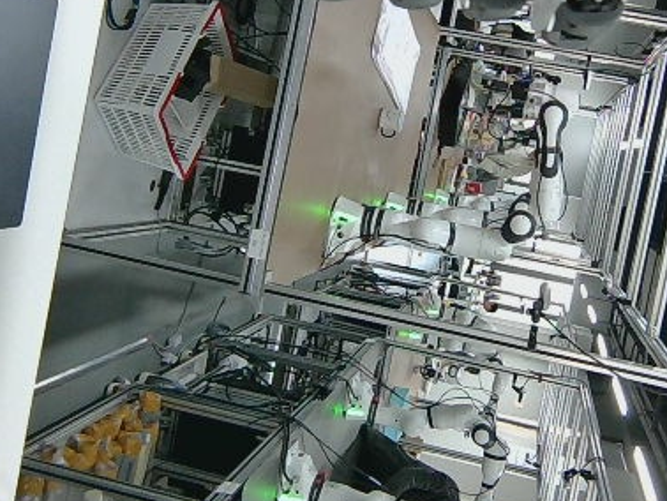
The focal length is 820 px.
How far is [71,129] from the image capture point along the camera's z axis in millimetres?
1079

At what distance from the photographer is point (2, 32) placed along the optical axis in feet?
3.146

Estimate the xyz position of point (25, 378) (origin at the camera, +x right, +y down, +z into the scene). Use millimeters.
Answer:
(-393, 162, 1116)

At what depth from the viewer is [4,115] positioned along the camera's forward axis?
98.8cm

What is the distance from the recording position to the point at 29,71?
99.8 cm

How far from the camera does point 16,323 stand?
1.084m

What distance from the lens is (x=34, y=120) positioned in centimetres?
102.3

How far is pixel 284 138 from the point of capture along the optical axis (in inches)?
78.11

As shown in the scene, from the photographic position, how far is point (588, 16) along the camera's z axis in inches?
7.45

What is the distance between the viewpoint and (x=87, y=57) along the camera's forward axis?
1.072m
